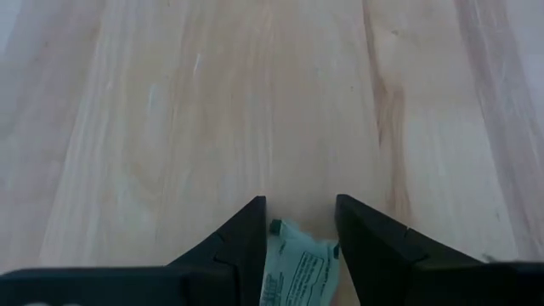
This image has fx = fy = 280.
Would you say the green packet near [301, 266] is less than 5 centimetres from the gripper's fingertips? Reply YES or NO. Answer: YES
